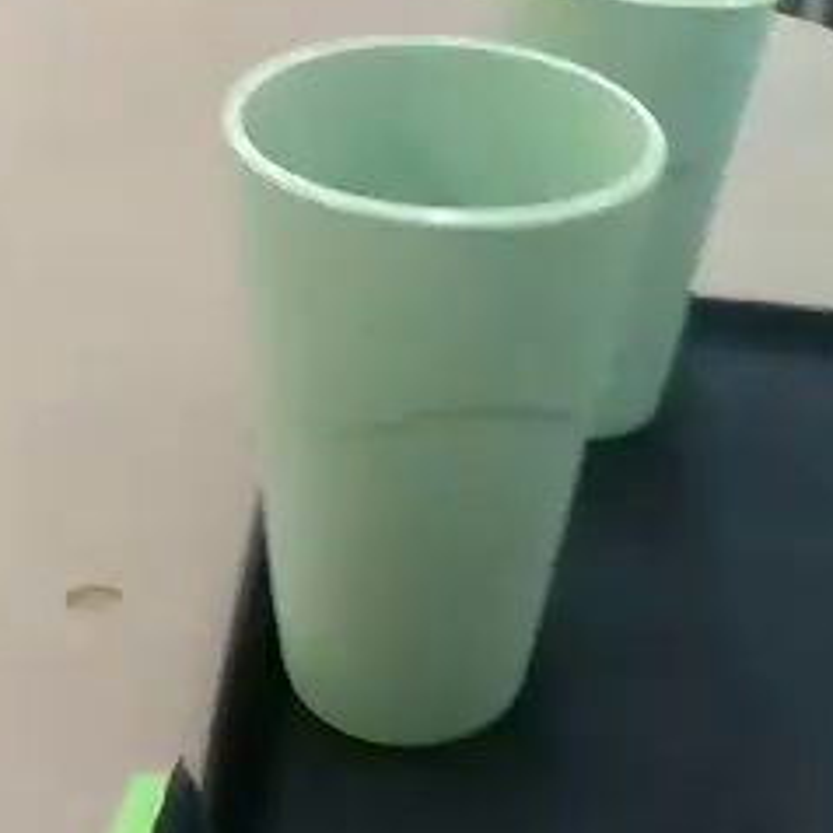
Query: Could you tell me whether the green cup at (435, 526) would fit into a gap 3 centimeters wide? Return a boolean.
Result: false
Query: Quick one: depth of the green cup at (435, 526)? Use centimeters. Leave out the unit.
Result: 25.8
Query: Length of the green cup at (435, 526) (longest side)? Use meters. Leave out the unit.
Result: 0.165
